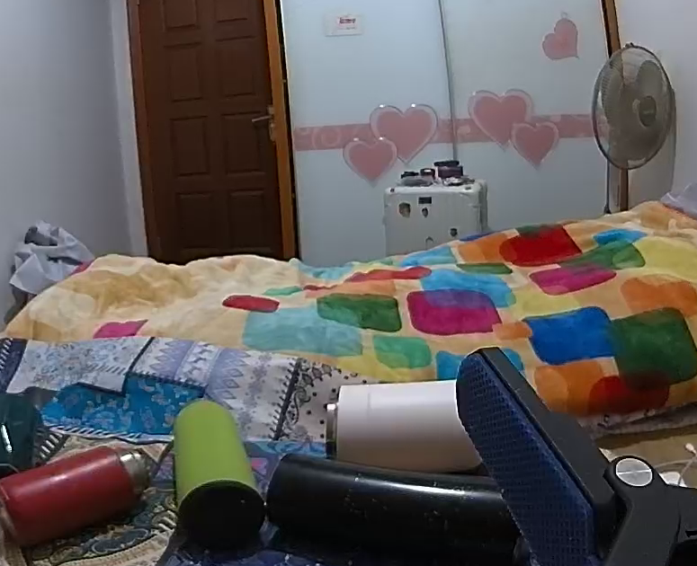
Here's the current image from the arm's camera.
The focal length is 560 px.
Depth check: is the point at (260, 563) in front of the point at (116, 155) from the camera's point of view?
Yes
Estimate depth: the point at (421, 133). Answer in a sentence.
The point at (421, 133) appears at a camera distance of 7.3 feet.
Which one is less deep in the scene, the point at (692, 279) or the point at (515, 41)? Answer in a sentence.
Between the point at (692, 279) and the point at (515, 41), the one closer to the camera is the point at (692, 279).
How much distance lies between the point at (515, 41) and the point at (116, 155), point to point? Answer in a sentence.
A straight line from the point at (515, 41) to the point at (116, 155) would be 7.0 feet long.
